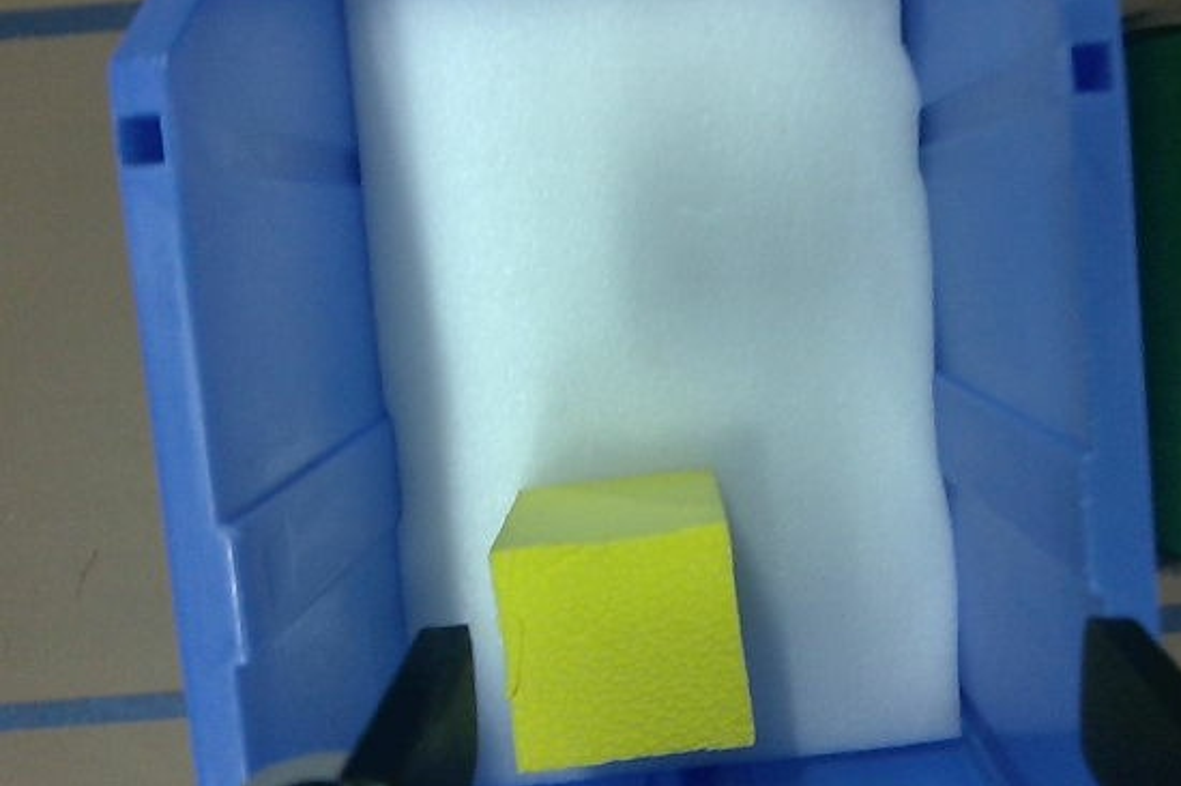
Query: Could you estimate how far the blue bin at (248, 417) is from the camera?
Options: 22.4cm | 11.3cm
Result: 22.4cm
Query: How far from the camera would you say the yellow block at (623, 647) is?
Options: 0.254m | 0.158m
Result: 0.254m
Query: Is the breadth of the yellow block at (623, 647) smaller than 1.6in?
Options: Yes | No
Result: No
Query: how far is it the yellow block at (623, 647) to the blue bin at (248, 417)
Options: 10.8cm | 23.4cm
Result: 10.8cm
